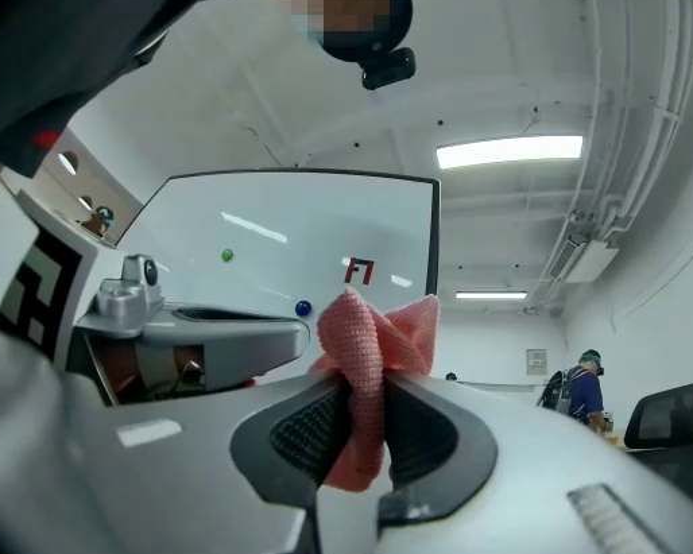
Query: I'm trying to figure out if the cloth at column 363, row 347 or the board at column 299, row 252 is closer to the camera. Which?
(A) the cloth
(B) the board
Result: (A) the cloth
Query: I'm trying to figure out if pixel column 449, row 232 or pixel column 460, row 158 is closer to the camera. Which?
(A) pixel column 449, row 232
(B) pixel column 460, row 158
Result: (B) pixel column 460, row 158
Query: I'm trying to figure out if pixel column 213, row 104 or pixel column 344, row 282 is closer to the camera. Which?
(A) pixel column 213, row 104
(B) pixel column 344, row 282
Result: (B) pixel column 344, row 282
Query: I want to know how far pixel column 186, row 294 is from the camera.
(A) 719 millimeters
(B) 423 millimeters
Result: (B) 423 millimeters
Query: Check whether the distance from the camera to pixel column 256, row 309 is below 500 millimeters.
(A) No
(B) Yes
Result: (B) Yes
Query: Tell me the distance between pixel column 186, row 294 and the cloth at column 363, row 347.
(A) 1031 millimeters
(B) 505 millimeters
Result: (B) 505 millimeters
